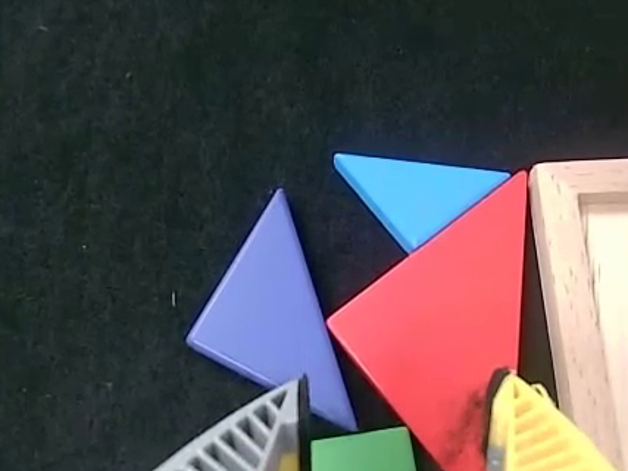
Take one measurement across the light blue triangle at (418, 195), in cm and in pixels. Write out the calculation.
Real size: about 2.5 cm
Edge pixels: (412, 251), (422, 162)
Size in pixels = sqrt((422 - 412)^2 + (251 - 162)^2) = 90 px
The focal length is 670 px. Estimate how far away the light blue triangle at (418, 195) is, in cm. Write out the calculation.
Depth = focal length * real size / size in pixels = 670 * 2.5 / 90 = 18.6 cm
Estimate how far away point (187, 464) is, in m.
0.103
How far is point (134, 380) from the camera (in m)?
0.171
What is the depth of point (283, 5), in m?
0.198
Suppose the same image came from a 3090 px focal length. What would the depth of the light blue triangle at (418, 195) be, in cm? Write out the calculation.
Depth = focal length * real size / size in pixels = 3090 * 2.5 / 90 = 85.8 cm
